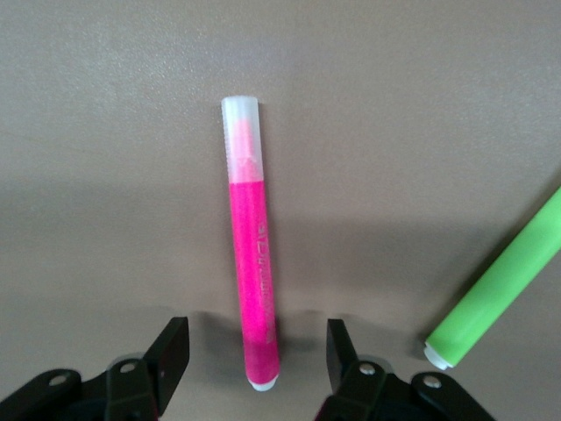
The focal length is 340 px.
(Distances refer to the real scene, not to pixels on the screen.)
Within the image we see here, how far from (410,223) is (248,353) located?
94mm

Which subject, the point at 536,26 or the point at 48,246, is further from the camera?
the point at 48,246

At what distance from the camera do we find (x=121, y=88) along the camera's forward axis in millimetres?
150

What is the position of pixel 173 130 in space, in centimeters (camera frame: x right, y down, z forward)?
(-4.9, -3.7, 15.1)

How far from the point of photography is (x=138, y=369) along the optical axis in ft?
0.366

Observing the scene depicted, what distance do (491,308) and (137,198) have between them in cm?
16.6

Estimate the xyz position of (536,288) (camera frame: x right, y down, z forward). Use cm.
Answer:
(11.7, 3.6, 15.5)

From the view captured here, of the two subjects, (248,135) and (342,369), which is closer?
(342,369)

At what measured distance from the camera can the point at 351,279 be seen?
0.158 metres

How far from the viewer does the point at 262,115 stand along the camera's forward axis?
0.149 meters

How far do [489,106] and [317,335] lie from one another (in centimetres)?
12.8

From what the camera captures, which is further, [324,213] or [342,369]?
[324,213]

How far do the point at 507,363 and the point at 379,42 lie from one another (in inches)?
6.29

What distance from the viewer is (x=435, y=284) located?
157 millimetres

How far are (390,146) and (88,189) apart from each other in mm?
139

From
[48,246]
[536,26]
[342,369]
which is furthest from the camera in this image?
[48,246]

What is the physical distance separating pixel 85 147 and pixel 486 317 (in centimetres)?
19.5

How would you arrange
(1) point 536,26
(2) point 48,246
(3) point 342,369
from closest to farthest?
(3) point 342,369 < (1) point 536,26 < (2) point 48,246

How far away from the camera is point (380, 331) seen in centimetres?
16.1

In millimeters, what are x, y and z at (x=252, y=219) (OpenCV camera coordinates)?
(-13, 3, 144)

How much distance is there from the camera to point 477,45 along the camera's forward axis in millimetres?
141

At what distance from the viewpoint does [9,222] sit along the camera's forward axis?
16.1 centimetres

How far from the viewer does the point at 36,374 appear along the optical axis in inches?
6.76
